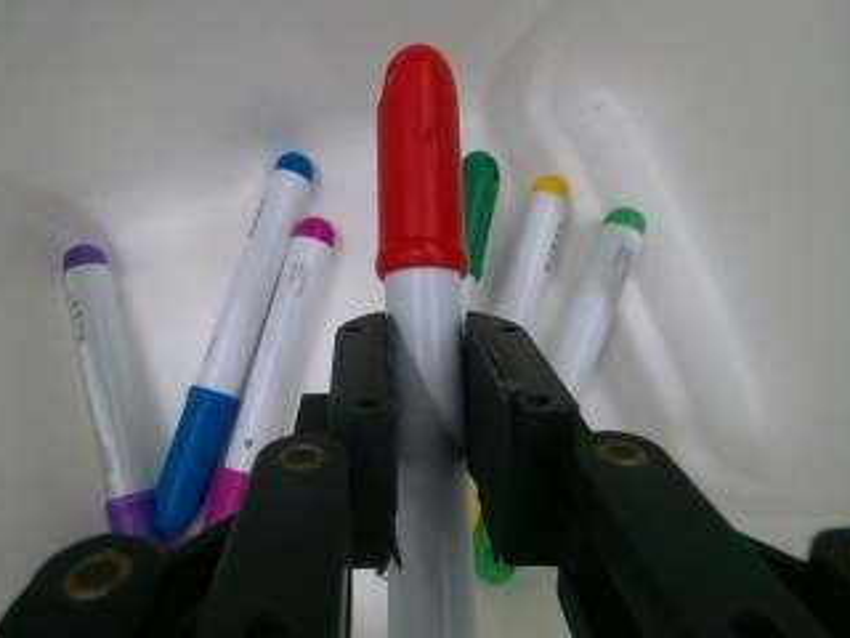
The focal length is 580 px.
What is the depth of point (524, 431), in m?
0.07
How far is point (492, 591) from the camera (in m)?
0.19
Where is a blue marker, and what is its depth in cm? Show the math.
Location: (205, 421)
Opposite edges: (167, 536), (296, 155)
Apparent span = sqrt((296 - 167)^2 + (536 - 155)^2) = 402 px
True span ≈ 13.4 cm
Depth = focal length * true span / apparent span = 580 * 13.4 / 402 = 19.3 cm
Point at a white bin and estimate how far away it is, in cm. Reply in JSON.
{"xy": [35, 126], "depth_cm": 16.0}
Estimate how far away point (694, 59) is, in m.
0.18
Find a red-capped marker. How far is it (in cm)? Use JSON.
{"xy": [421, 253], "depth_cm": 10.6}
